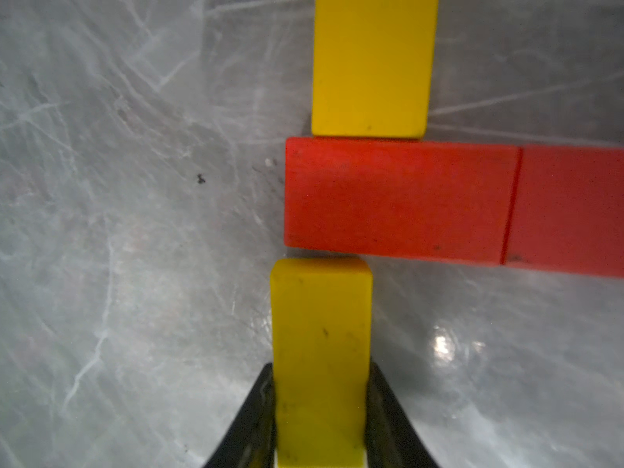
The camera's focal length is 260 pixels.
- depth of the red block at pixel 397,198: 6.9cm
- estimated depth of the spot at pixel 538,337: 8.5cm
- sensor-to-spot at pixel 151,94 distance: 8.8cm
